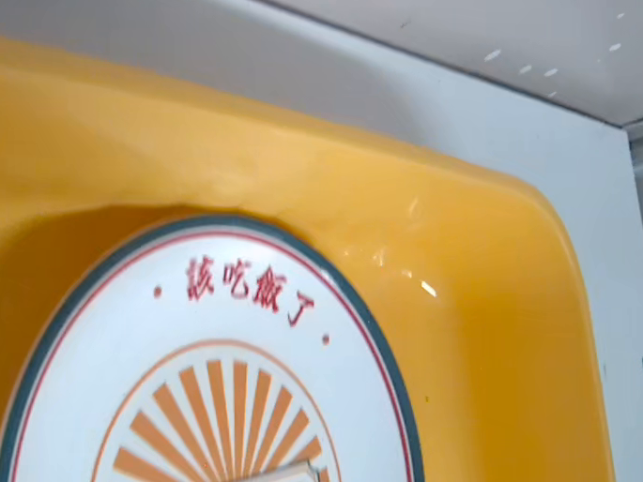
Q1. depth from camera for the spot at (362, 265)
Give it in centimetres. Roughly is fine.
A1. Around 29 centimetres

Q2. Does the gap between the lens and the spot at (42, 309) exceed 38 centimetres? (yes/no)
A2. No

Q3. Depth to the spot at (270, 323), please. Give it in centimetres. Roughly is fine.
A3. Around 24 centimetres

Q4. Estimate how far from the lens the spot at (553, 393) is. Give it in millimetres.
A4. Around 308 millimetres

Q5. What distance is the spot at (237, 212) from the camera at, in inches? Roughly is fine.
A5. Around 9 inches

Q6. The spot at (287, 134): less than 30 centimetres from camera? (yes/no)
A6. Yes

